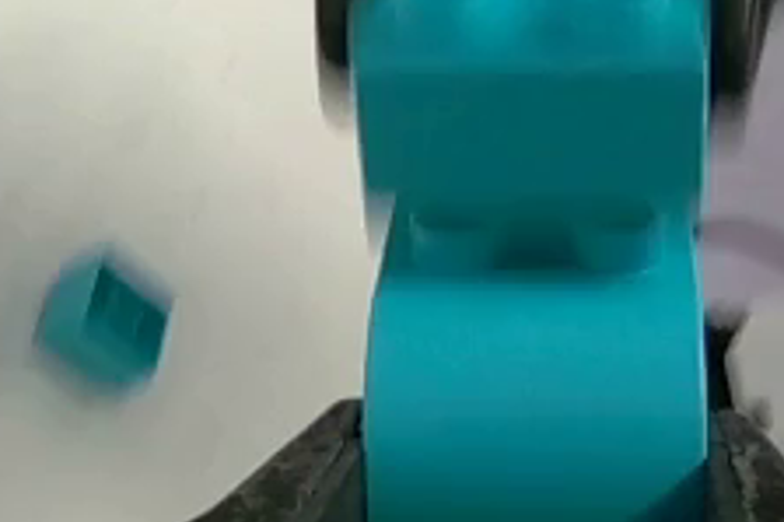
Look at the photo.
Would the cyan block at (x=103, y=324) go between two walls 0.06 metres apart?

yes

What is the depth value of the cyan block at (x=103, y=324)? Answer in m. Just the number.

0.420

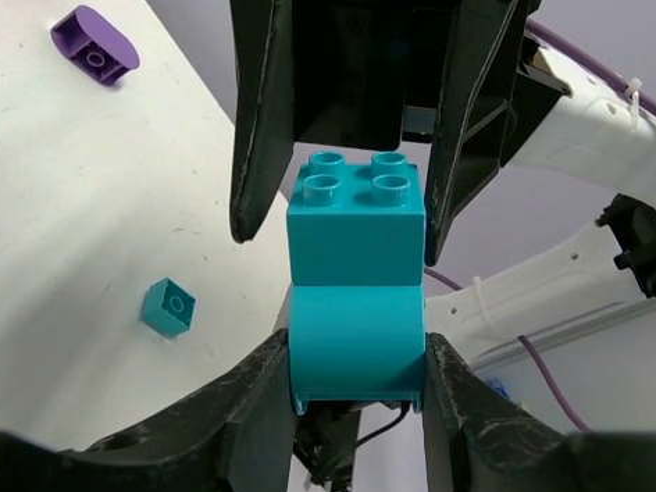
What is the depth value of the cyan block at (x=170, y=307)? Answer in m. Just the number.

0.418

